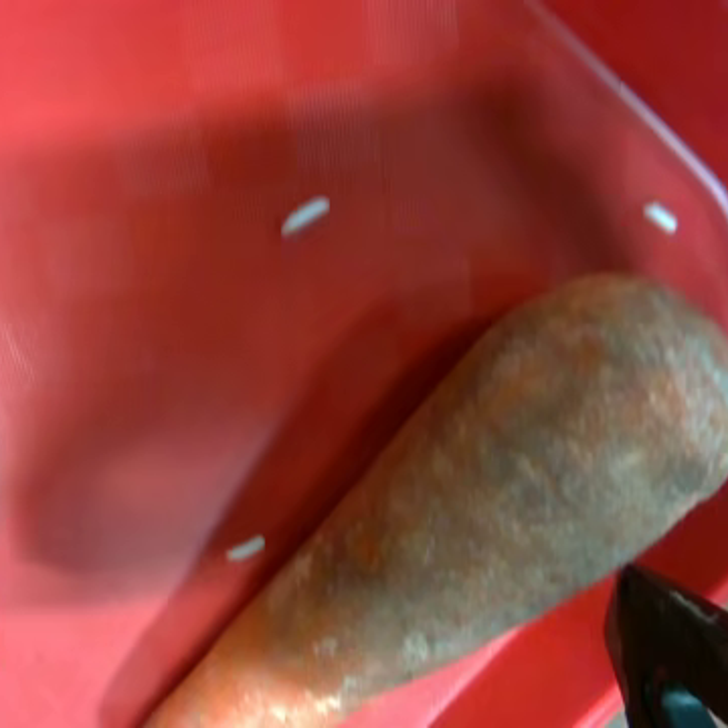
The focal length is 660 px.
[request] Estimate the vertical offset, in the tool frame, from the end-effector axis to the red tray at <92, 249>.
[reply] Go 1.8 in up.
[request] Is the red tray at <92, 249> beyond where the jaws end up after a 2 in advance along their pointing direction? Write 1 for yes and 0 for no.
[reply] 0
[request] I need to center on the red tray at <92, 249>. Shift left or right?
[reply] I'd say left.
